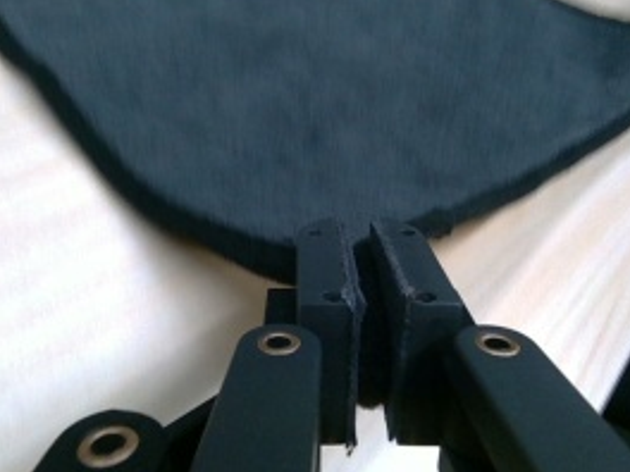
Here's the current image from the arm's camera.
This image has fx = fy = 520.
### closer to camera: point <292, 339> or point <10, 144>?
Pretty sure it's point <292, 339>.

### Who's closer to the camera, point <278, 132> or point <559, 384>?
Point <559, 384>, it seems.

### Estimate how far point <347, 168> lies from point <361, 377> in the physical scene. Round it.
About 14cm, straight-line.

### Distance, point <278, 132> to point <559, 384>? Round it.
roughly 18cm

### Camera-to-point <361, 377> range? Round it.
I'd say 9cm.

### Let me know the depth of point <550, 306>. Round it.
Depth: 21cm.

### Need depth of point <347, 168> from the camera. Round it.
It's about 22cm away.

